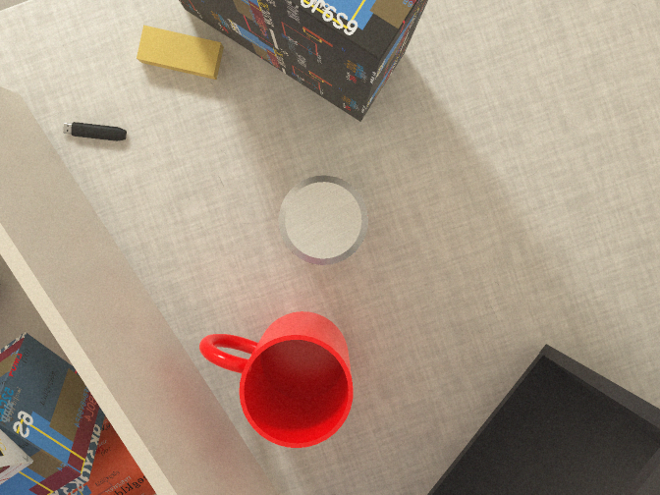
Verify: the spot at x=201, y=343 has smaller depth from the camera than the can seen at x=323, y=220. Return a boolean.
False

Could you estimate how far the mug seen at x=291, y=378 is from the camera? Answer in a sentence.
The camera sees the mug seen at x=291, y=378 at a depth of 54.6 cm.

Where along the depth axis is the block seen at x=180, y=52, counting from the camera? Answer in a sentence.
The camera's distance to the block seen at x=180, y=52 comes out to 52.6 cm.

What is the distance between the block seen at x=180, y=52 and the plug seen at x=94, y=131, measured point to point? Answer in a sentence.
The Euclidean distance from the block seen at x=180, y=52 to the plug seen at x=94, y=131 measures 8.9 cm.

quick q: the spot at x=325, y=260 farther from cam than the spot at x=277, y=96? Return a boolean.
False

